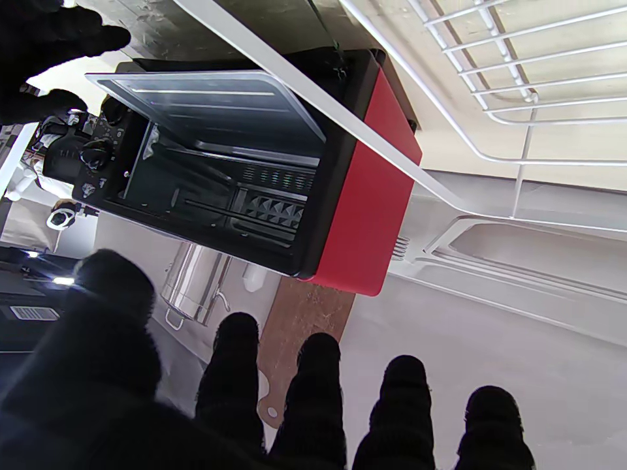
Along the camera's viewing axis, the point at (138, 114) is 386 mm out.
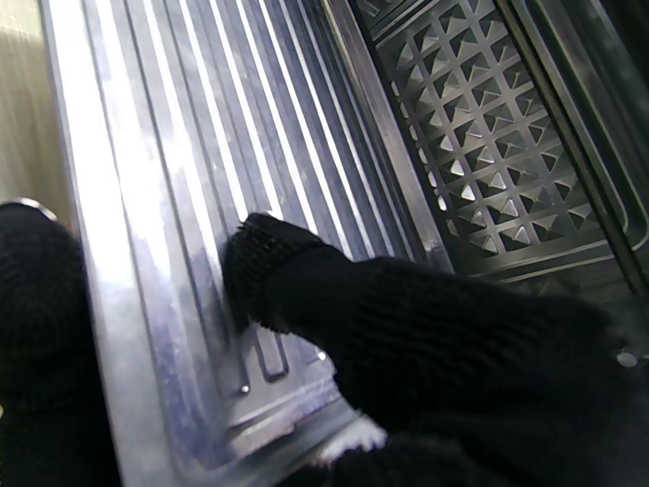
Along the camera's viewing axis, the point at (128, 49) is 106 mm out.
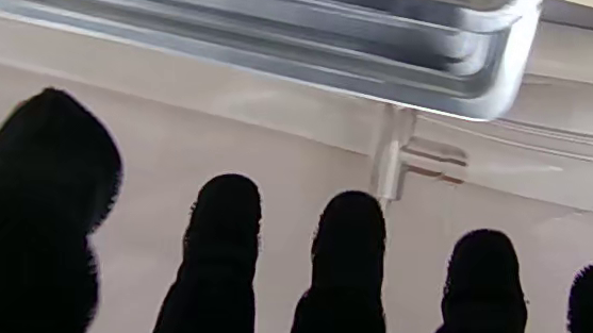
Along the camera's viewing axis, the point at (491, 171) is 498 mm out.
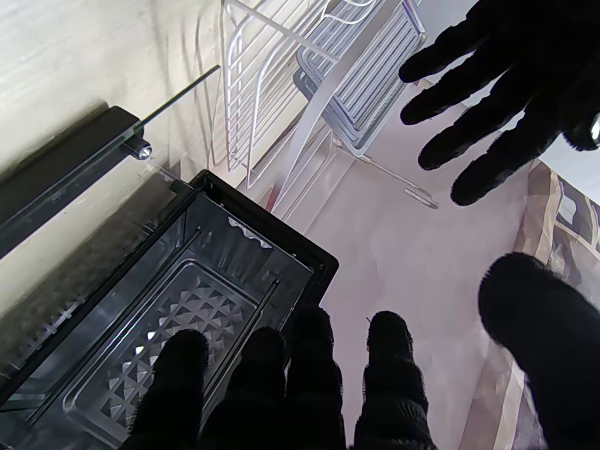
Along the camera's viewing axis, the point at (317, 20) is 384 mm out.
